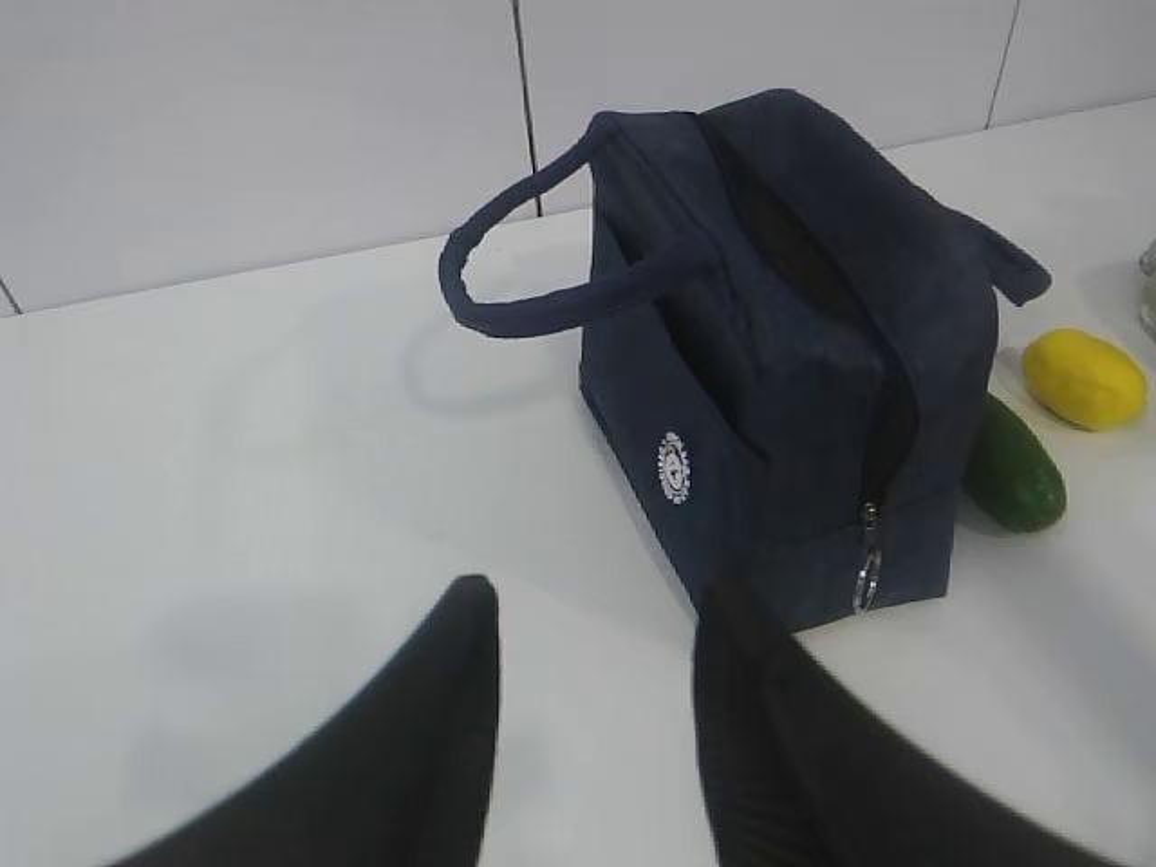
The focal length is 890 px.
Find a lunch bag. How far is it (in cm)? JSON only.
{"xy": [784, 311], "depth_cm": 34.1}
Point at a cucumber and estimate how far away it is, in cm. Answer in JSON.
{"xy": [1014, 479], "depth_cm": 46.6}
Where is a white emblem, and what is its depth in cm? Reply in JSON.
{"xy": [672, 452], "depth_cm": 42.6}
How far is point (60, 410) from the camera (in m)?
0.582
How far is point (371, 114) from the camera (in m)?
0.629
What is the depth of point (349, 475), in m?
0.528
